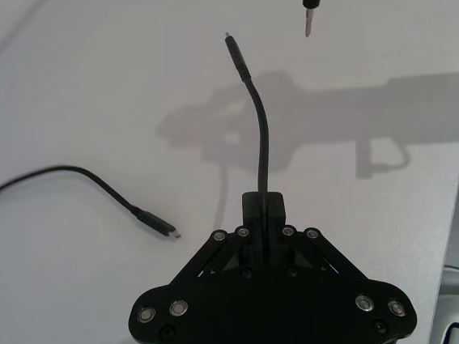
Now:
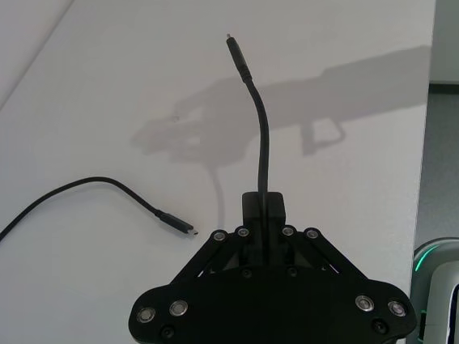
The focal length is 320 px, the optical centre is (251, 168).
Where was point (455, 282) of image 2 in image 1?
[450, 320]
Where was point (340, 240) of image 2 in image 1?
hidden
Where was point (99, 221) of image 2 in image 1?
[64, 220]
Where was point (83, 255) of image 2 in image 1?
[38, 259]
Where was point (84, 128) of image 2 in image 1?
[65, 106]
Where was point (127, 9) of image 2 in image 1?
out of view
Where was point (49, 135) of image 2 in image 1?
[25, 109]
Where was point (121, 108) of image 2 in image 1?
[111, 88]
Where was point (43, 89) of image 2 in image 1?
[28, 54]
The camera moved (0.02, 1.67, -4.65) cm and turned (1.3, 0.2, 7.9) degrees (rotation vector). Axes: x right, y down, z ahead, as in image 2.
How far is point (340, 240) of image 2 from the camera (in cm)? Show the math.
Same point in image 1: hidden, so can't triangulate
Depth ≈ 25.7 cm
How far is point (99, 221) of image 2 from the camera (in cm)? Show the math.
Same point in image 1: (64, 220)
Lens distortion: small
Without the rotation = (64, 220) rotated by (-1.3, -0.2, -7.9) degrees = (71, 253)
Parallax in y = 253 − 221 = 32 px
Pixels from centre = 253 − 168 = 85 px
Depth = (focal length × move down − pixels from centre × move ahead) / parallax = (320 × 1.67 − 85 × (-4.65)) / 32 = (534.4 − (-395.25)) / 32 = 929.65 / 32 = 29.1 cm
